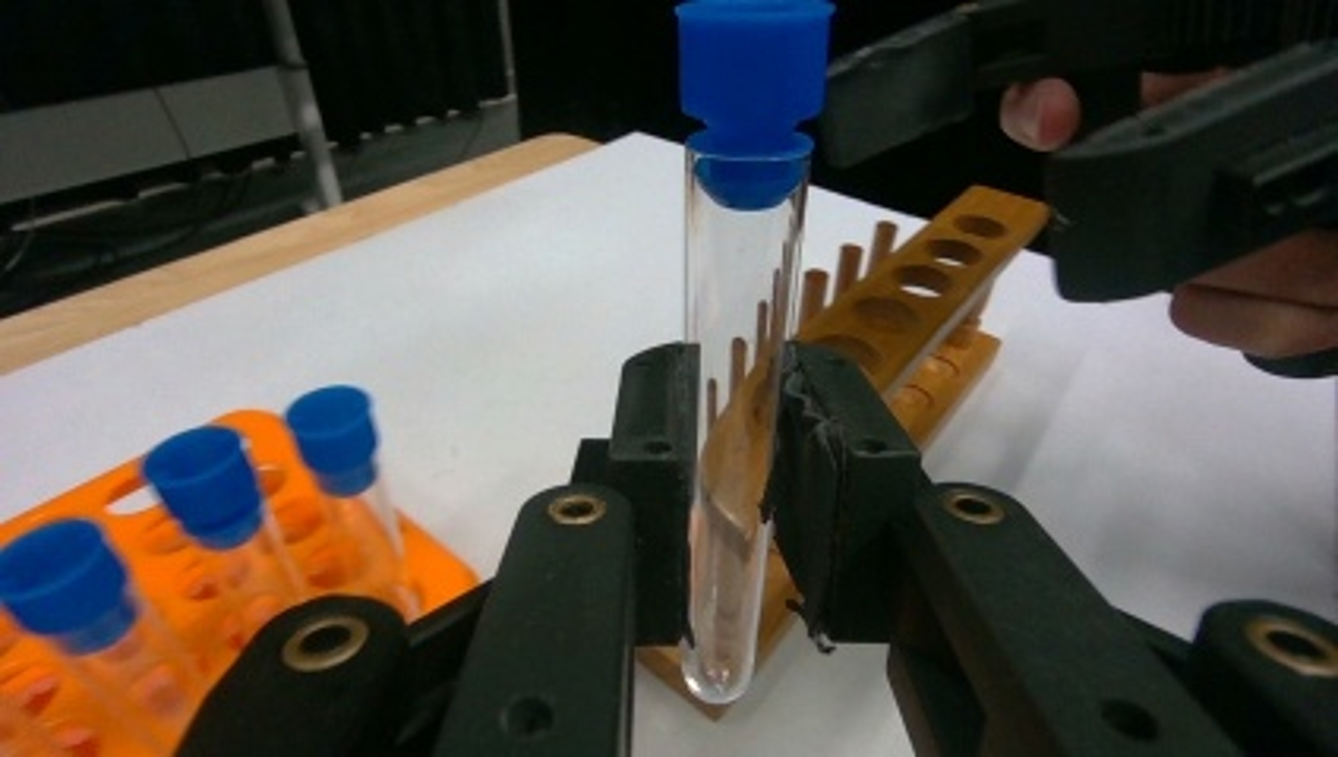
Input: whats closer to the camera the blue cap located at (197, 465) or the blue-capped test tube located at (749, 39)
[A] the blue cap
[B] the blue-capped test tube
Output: B
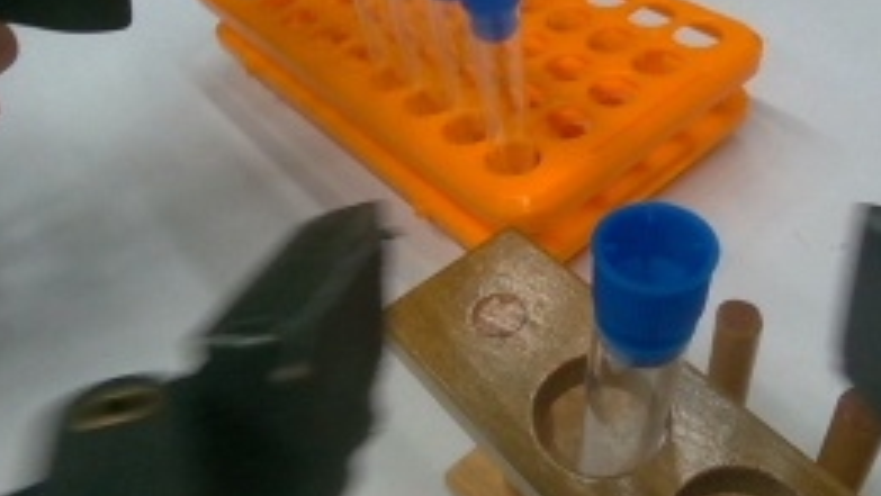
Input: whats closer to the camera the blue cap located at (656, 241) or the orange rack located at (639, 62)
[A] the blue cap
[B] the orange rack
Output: A
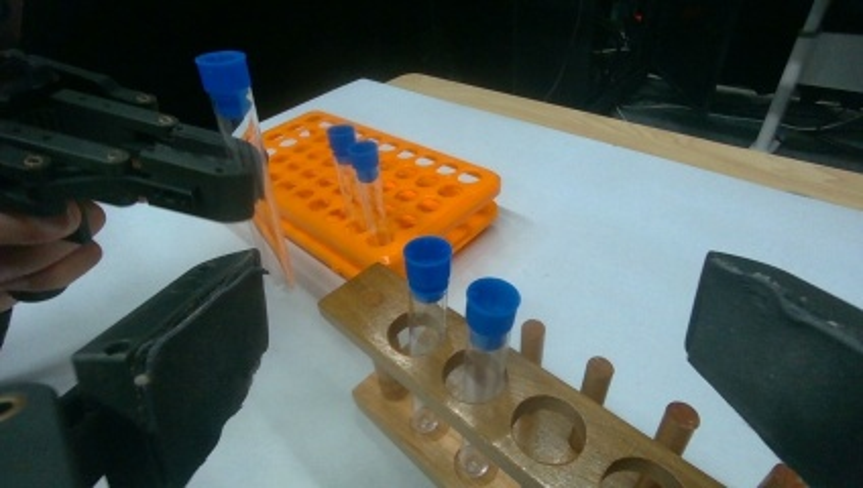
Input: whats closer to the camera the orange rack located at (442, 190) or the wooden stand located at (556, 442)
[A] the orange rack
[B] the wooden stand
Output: B
